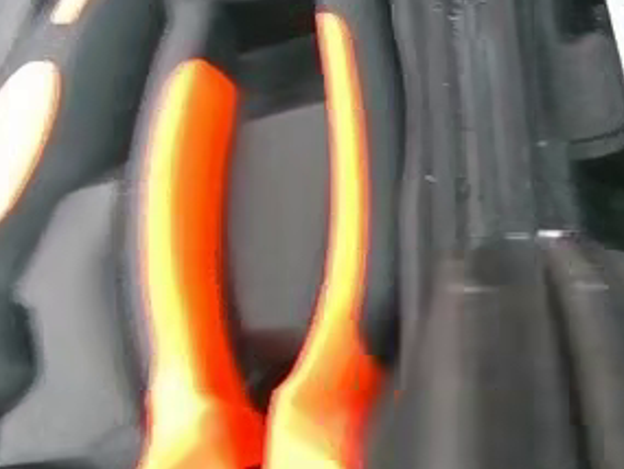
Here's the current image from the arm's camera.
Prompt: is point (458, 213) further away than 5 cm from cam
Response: Yes

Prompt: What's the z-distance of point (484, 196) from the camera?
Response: I'd say 12 cm.

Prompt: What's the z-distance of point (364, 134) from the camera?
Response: I'd estimate 14 cm.

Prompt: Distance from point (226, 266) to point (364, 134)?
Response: roughly 3 cm

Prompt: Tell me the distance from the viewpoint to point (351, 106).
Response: Depth: 14 cm.

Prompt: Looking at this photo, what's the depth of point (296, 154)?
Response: It's 15 cm away.

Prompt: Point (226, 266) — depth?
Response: Estimated at 15 cm.

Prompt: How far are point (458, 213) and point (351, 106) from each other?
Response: Around 3 cm, point to point.

